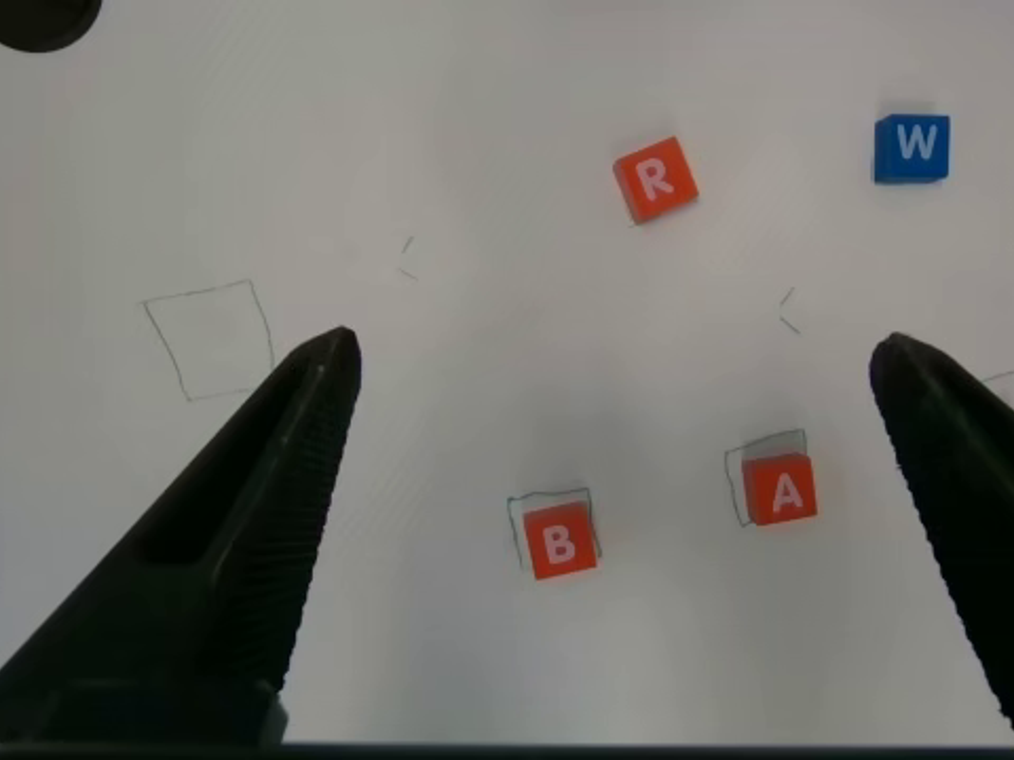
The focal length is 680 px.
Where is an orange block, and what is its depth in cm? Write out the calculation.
Location: (778, 476)
Opposite edges: (746, 494), (812, 484)
Apparent span = sqrt((812 - 746)^2 + (494 - 484)^2) = 67 px
Actual span: about 3.3 cm
Distance from the camera = focal length * actual span / apparent span = 680 * 3.3 / 67 = 33.5 cm
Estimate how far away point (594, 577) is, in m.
0.336
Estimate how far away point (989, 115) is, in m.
0.339
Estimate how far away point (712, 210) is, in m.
0.329
